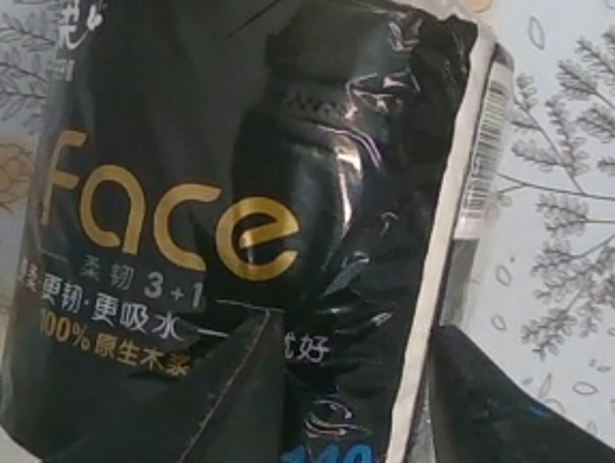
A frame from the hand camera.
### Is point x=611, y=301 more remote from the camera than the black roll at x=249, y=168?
yes

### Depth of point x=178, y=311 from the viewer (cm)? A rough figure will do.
15 cm, roughly.

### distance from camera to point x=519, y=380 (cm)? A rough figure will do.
Depth: 27 cm.

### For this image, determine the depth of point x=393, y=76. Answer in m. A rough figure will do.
It's 0.15 m away.

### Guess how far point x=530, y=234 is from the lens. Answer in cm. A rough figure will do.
Maybe 26 cm.

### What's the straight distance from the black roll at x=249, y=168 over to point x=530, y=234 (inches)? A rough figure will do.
6 in or so.

